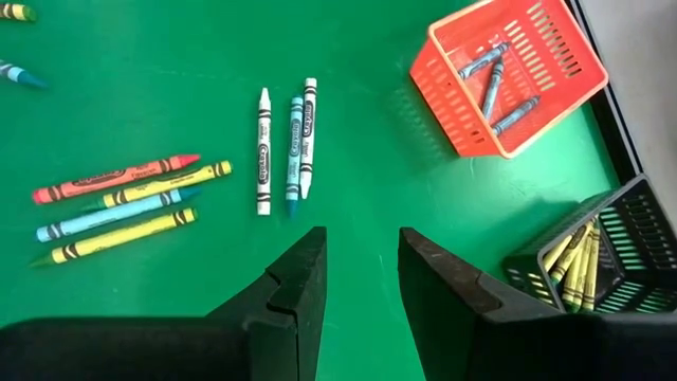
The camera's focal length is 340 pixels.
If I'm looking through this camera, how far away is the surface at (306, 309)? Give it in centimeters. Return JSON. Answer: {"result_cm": 6.5}
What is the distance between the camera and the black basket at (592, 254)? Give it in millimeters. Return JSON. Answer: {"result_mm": 322}
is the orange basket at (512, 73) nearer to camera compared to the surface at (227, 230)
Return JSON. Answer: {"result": false}
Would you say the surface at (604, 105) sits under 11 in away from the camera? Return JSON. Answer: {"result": false}
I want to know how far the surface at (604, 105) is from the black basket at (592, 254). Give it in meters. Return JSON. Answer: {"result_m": 0.161}
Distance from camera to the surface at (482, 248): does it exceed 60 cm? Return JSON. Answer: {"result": false}
